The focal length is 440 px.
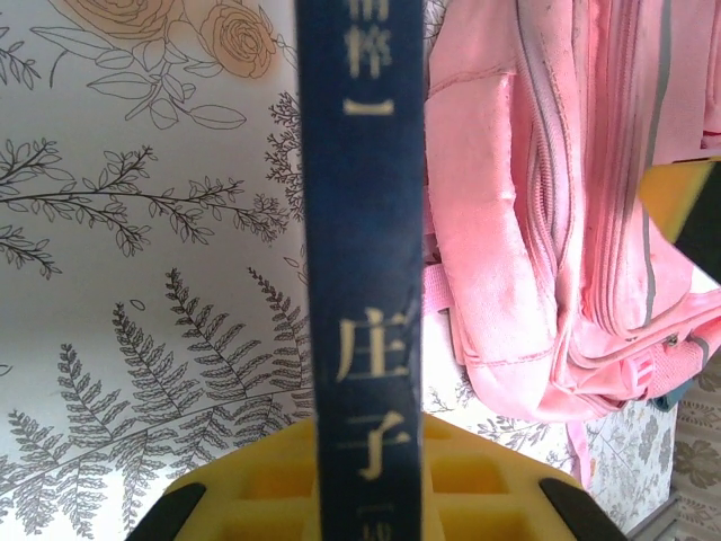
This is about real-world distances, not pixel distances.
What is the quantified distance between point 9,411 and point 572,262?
214mm

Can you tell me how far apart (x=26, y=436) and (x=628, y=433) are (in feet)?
1.770

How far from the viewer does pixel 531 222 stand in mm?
190

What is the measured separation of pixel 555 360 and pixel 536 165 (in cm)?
10.8

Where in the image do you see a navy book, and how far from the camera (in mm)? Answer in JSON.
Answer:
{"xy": [363, 282], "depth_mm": 46}

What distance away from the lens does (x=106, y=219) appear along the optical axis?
13.3 centimetres

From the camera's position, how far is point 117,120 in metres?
0.134

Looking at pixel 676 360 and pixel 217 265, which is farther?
pixel 676 360

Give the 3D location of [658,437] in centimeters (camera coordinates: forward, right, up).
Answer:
(56.4, 38.2, -21.6)

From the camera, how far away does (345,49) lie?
0.140ft

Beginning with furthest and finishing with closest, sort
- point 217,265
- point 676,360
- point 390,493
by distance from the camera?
point 676,360 → point 217,265 → point 390,493

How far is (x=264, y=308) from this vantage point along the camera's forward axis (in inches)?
6.75

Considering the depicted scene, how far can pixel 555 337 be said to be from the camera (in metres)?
0.221

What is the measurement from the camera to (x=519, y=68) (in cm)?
17.9

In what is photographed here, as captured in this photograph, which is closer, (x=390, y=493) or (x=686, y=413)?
(x=390, y=493)

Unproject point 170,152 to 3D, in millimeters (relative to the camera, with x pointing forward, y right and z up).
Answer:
(145, -64, 39)

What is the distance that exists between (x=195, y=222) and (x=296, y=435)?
9.8cm

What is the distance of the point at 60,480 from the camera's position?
12.9 centimetres
